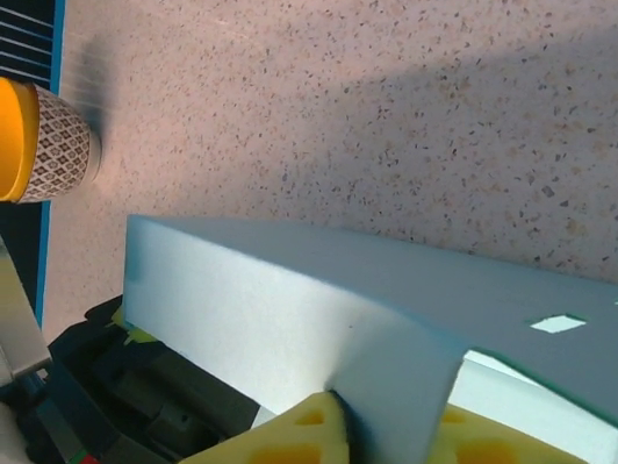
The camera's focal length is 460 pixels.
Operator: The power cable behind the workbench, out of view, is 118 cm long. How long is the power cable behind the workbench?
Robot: The power cable behind the workbench is 118 cm long.
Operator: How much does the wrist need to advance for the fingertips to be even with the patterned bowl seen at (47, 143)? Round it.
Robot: About 33 cm
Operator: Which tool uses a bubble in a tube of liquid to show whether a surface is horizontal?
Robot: A spirit level
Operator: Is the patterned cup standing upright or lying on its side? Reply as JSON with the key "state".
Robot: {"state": "upright"}
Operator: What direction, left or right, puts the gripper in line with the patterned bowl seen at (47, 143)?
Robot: Left
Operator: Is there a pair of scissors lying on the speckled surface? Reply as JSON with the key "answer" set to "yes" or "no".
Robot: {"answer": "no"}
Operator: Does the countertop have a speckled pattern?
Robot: Yes, it's speckled.
